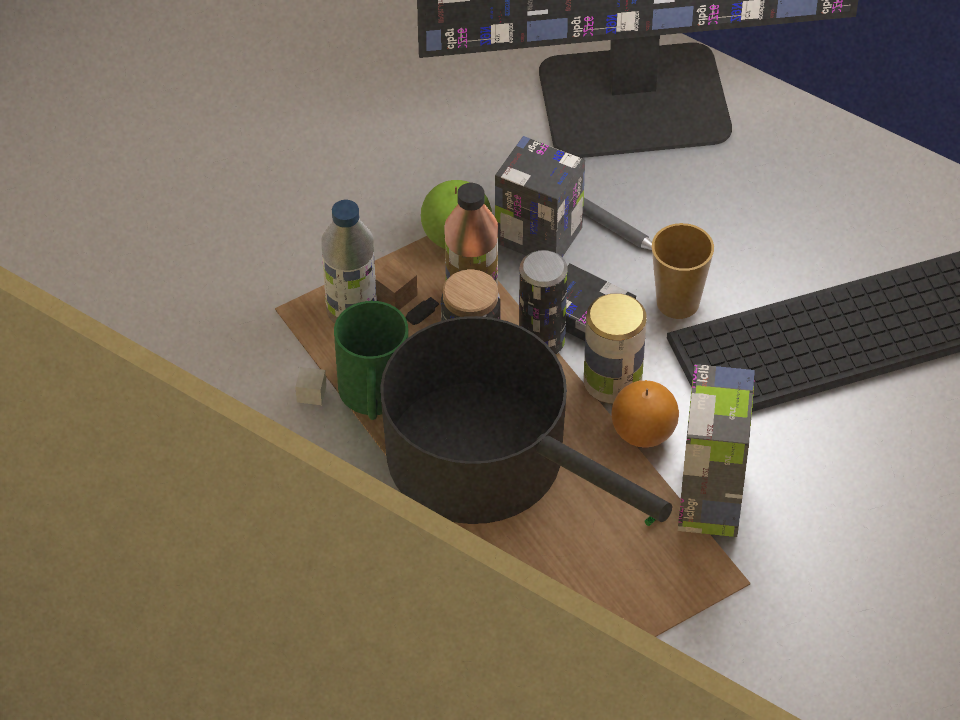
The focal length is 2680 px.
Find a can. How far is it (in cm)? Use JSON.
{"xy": [544, 297], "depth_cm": 295.8}
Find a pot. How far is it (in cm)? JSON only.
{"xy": [484, 423], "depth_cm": 298.5}
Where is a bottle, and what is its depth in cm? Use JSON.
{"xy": [347, 260], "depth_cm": 298.2}
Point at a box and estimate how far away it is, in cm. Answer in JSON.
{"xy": [539, 198], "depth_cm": 305.6}
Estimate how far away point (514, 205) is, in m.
3.09
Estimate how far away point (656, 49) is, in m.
3.24
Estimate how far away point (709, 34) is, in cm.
448.6
